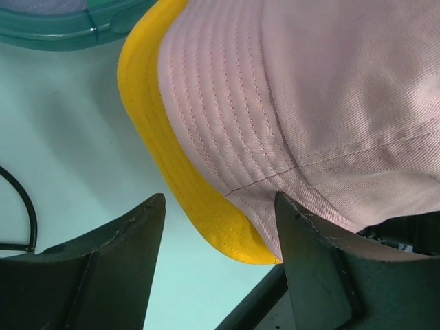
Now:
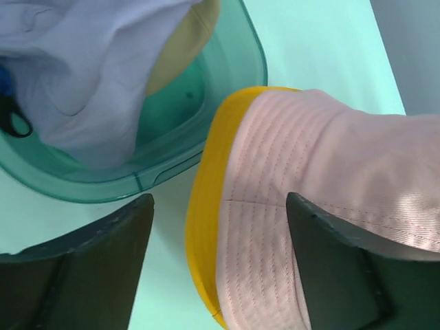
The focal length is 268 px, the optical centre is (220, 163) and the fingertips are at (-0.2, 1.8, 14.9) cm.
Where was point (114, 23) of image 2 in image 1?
out of view
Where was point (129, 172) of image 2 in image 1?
[79, 9]
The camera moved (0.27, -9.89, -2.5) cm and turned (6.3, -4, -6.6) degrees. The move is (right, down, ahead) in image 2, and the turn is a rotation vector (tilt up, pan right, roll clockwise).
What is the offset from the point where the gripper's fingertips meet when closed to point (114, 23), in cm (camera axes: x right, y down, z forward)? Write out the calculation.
Match in image 1: out of view, so can't triangulate
Estimated depth ≈ 14.0 cm
Right of the camera = (x − centre x) × depth / focal length = (114 − 220) × 14.0 / 268 = -5.5 cm
Down from the camera = (y − centre y) × depth / focal length = (23 − 163) × 14.0 / 268 = -7.3 cm
Offset = (right, down, depth) − fingertips = (-5.5, -7.3, 14.0) − (-0.2, 1.8, 14.9) = (-5.3, -9.1, -0.9) cm
Between the fingers? no
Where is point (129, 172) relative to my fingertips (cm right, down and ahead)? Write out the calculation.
Match in image 1: (79, 9)
Lens distortion: small
Corrected for the turn = (79, 9) rotated by (-6.3, 4, 6.6) degrees = (124, 37)
Shift in y = 37 − 172 = -135 px
Pixels from centre = 37 − 163 = -126 px
Depth = (focal length × move down − pixels from centre × move ahead) / shift = (268 × (-9.89) − (-126) × (-2.5)) / (-135) = (-2650.52 − 315) / (-135) = -2965.52 / (-135) = 22.0 cm
Right of the camera = (x − centre x) × depth / focal length = (129 − 220) × 22.0 / 268 = -7.5 cm
Down from the camera = (y − centre y) × depth / focal length = (172 − 163) × 22.0 / 268 = 0.7 cm
Offset = (right, down, depth) − fingertips = (-7.5, 0.7, 22.0) − (-0.2, 1.8, 14.9) = (-7.3, -1.1, 7.1) cm
Between the fingers? no
